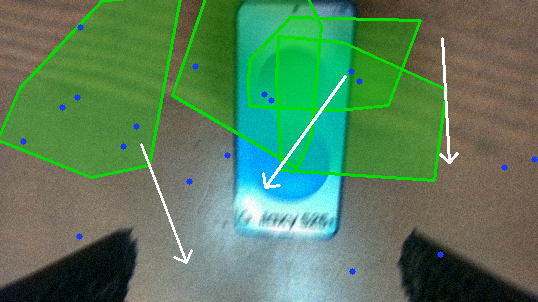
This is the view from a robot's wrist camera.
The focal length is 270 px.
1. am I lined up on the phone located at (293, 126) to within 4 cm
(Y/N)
Y
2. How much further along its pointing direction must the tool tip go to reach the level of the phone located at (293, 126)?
about 9.8 cm
